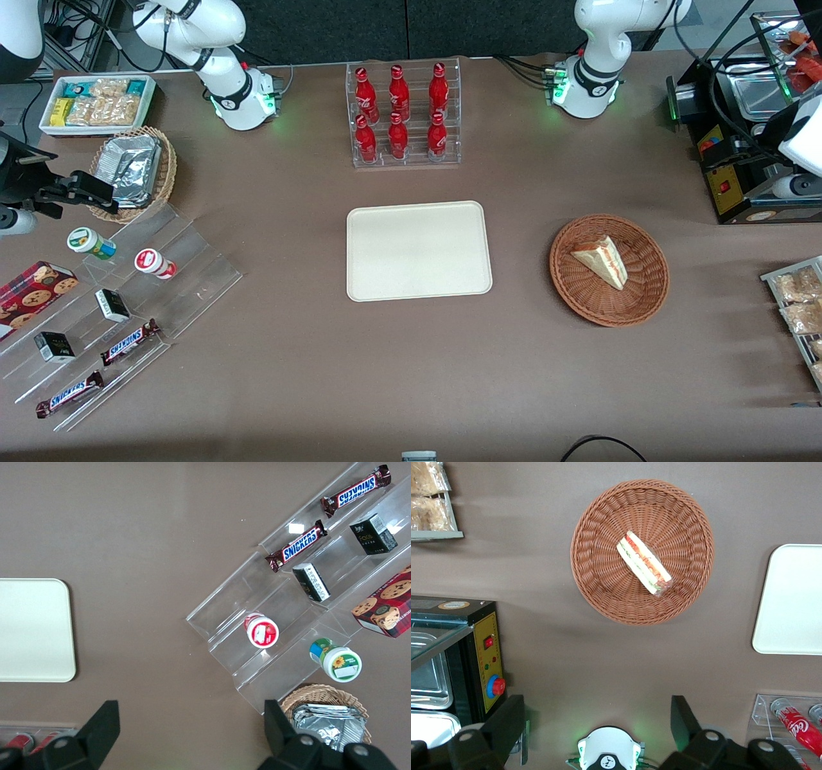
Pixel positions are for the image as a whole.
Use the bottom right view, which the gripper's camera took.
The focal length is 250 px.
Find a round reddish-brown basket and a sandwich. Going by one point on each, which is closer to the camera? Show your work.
Round reddish-brown basket: pixel (596, 584), depth ≈ 57.1 cm
Sandwich: pixel (643, 563), depth ≈ 47.9 cm
Compare the depths: 47.9 < 57.1
Answer: sandwich
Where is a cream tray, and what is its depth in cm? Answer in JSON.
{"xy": [795, 600], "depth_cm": 58.5}
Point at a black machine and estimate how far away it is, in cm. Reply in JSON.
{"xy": [482, 654], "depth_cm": 55.5}
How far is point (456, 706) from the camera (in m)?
0.57
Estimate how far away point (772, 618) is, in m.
0.60
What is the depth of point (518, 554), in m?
0.57
